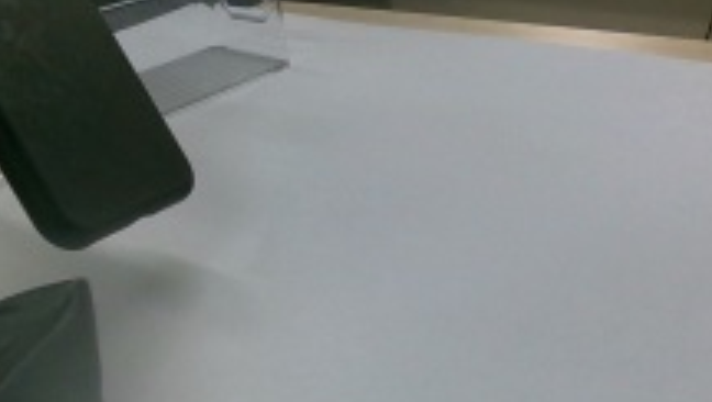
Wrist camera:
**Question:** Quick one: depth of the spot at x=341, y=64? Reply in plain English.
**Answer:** Along the camera's viewing axis, the spot at x=341, y=64 is 504 millimeters out.

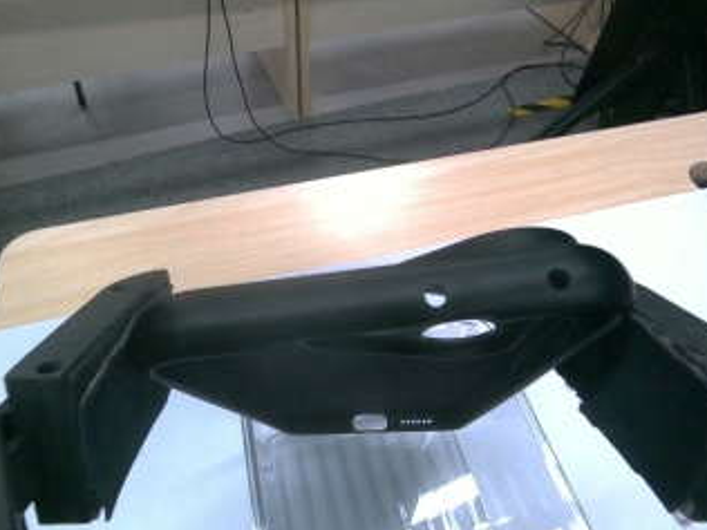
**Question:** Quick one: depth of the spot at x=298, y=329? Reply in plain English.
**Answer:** Along the camera's viewing axis, the spot at x=298, y=329 is 77 millimeters out.

